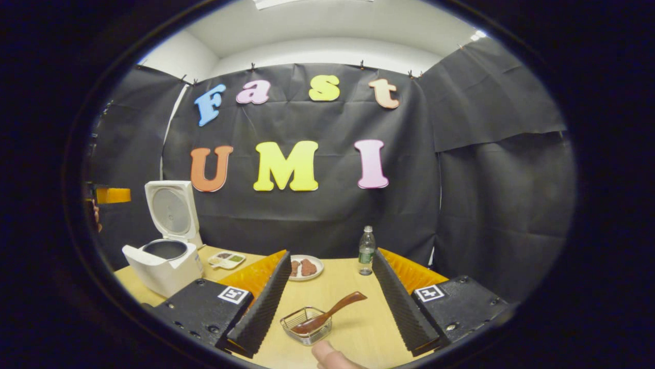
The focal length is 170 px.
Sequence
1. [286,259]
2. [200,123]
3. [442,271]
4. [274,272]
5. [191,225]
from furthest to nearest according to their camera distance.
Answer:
[200,123], [442,271], [191,225], [286,259], [274,272]

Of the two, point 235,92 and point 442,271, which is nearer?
point 442,271

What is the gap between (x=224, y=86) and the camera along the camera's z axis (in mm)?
851

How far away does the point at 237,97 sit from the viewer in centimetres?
86.2

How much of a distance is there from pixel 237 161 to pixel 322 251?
2.457ft

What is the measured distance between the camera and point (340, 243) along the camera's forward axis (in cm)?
86.0

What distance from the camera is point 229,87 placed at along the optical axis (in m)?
0.857

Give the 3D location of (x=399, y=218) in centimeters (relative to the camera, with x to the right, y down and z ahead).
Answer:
(41.0, 21.6, 86.9)

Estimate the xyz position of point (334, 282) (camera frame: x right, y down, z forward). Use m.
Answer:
(0.025, 0.413, 0.519)

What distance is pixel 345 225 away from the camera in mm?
867

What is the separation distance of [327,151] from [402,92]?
30.62 inches

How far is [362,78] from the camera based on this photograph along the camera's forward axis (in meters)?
0.954

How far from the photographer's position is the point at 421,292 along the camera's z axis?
0.060 metres

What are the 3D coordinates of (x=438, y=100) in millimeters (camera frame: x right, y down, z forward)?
(750, -653, 805)

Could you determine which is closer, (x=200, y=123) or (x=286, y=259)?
(x=286, y=259)

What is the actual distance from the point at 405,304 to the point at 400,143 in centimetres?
98.5

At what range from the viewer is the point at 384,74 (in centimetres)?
96.8

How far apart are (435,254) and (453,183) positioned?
52.0 centimetres

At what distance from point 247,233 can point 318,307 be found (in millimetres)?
625

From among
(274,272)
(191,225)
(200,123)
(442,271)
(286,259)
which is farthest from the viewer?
(200,123)

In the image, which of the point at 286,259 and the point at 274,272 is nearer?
the point at 274,272

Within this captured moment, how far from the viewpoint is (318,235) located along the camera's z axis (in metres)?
0.859

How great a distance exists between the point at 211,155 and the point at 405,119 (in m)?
1.223
